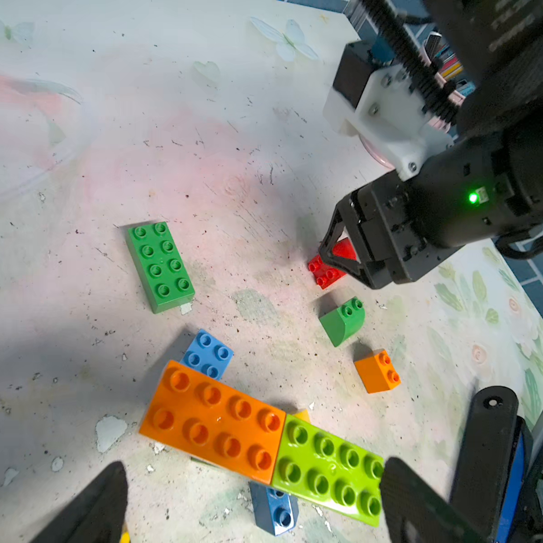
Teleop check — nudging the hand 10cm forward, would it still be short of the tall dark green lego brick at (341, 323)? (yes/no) Yes.
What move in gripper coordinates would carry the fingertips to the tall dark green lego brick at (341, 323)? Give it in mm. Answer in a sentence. Measured from the fingertips in the gripper's own frame, the tall dark green lego brick at (341, 323) lies 81mm right, 64mm down and 177mm forward.
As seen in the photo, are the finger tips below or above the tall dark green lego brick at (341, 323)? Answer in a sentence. The finger tips appear below the tall dark green lego brick at (341, 323) in the photo.
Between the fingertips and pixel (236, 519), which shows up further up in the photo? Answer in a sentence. The fingertips are further up in the photo.
